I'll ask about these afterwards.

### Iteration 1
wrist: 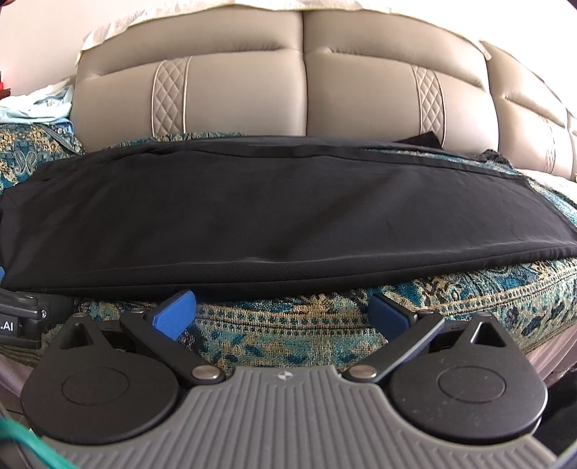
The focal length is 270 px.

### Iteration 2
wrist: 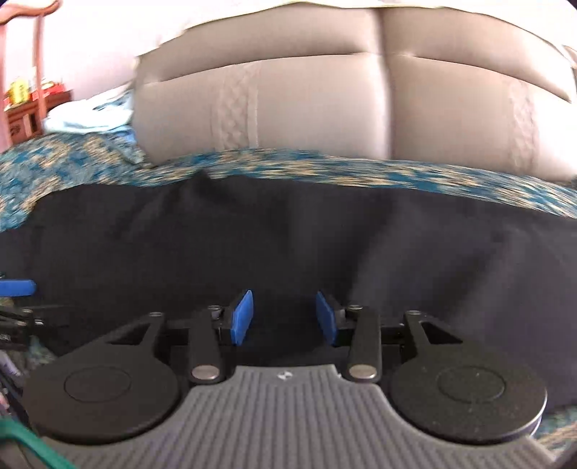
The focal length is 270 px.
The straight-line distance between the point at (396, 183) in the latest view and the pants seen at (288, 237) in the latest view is 18.2 centimeters.
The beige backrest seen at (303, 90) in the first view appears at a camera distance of 62.0 centimeters.
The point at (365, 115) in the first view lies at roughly 63.0 centimeters from the camera.
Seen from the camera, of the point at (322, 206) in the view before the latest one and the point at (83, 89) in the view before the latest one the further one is the point at (83, 89) in the view before the latest one.
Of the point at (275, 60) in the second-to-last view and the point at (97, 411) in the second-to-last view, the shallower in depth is the point at (97, 411) in the second-to-last view.
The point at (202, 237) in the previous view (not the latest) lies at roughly 19.6 centimeters from the camera.
